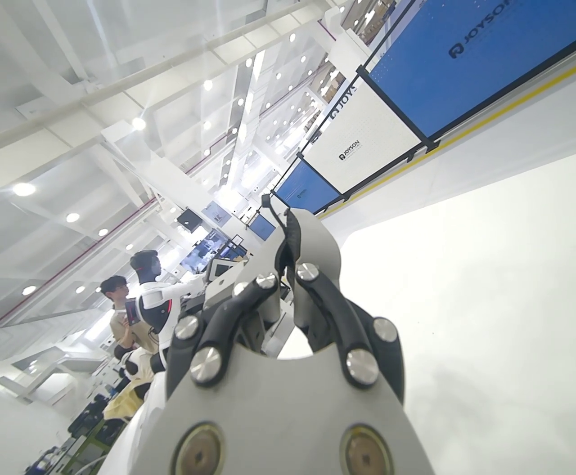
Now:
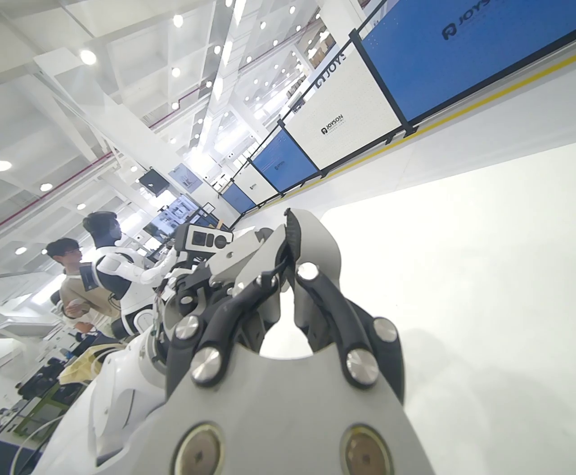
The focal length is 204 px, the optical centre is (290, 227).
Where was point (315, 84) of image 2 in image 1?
[329, 116]
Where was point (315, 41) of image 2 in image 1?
[326, 80]
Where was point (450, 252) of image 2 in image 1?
[485, 269]
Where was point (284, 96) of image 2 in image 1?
[301, 130]
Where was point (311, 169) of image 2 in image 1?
[333, 194]
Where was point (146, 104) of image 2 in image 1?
[183, 154]
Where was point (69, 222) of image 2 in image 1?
[119, 262]
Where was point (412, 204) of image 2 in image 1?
[438, 221]
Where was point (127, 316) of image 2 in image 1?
[164, 351]
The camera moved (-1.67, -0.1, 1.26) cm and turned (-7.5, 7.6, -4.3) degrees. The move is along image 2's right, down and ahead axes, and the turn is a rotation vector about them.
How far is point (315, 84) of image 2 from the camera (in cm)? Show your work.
Match in image 1: (329, 116)
Lens distortion: small
Corrected for the turn = (329, 116) rotated by (7.5, -7.6, 4.3) degrees = (313, 84)
Disparity in x = 313 - 315 = -2 px, too small to triangulate
Depth ≈ 238.7 cm
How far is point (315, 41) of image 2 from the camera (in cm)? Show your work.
Match in image 1: (326, 80)
Lens distortion: small
Corrected for the turn = (326, 80) rotated by (7.5, -7.6, 4.3) degrees = (314, 41)
Disparity in x = 314 - 315 = -1 px, too small to triangulate
Depth ≈ 652.7 cm
